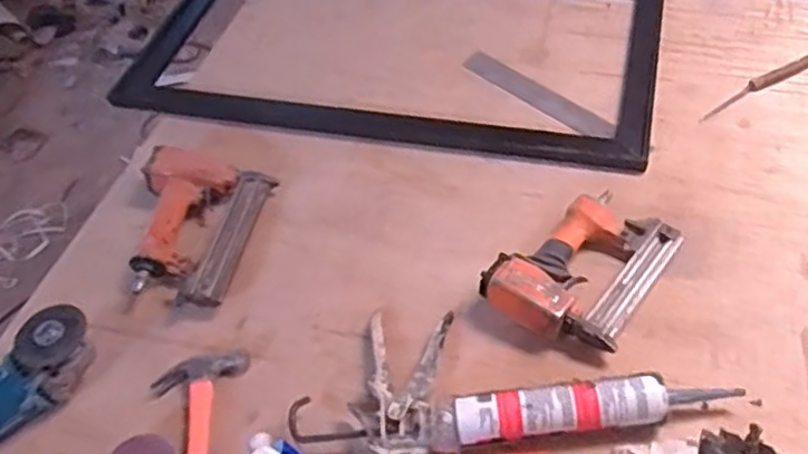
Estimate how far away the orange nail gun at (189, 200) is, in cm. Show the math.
Opposite edges: (223, 163), (175, 304)
True size: about 19.7 cm
Apparent size = sqrt((223 - 175)^2 + (304 - 163)^2) = 149 px
Focal length: about 720 px
Distance from the camera = focal length * true size / apparent size = 720 * 19.7 / 149 = 95.2 cm
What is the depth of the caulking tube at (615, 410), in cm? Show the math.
Opposite edges: (453, 421), (743, 390)
True size: about 30.6 cm
Apparent size = sqrt((743 - 453)^2 + (421 - 390)^2) = 292 px
Distance from the camera = focal length * true size / apparent size = 720 * 30.6 / 292 = 75.5 cm
